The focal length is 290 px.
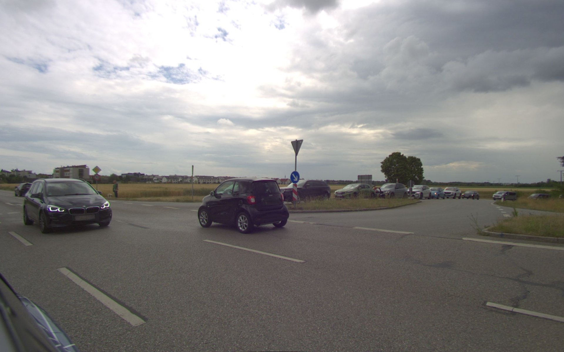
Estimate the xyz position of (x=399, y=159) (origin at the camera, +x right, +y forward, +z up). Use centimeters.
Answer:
(2436, 5866, 309)

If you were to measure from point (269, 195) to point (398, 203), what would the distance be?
13906 millimetres

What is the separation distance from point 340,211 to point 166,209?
9.32m

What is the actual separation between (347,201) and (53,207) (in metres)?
13.3

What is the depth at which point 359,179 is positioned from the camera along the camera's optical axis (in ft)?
125

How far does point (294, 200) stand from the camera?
7833mm

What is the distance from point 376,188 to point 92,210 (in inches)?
900

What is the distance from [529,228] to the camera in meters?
7.00

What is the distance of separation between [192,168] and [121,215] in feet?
33.6

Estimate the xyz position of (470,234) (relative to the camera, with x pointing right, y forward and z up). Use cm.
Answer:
(486, 738, -146)

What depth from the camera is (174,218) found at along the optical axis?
38.8 ft

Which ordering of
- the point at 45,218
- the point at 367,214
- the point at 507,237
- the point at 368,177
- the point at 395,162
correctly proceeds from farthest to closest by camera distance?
the point at 395,162 → the point at 368,177 → the point at 367,214 → the point at 45,218 → the point at 507,237

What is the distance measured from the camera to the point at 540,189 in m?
73.6

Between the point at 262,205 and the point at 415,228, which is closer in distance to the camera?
the point at 262,205

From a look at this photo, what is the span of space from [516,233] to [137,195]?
1158 inches

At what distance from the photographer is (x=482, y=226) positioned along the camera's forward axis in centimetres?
902

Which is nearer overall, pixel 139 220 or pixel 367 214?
pixel 139 220

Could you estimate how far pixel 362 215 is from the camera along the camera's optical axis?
41.5 ft

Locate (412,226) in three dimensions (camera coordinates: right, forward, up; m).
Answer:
(4.13, 8.98, -1.54)

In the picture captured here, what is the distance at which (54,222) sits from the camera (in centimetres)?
841

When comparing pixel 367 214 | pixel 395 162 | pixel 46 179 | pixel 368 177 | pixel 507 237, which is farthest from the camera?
pixel 395 162

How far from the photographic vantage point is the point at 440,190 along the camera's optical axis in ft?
120

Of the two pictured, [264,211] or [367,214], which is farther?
[367,214]
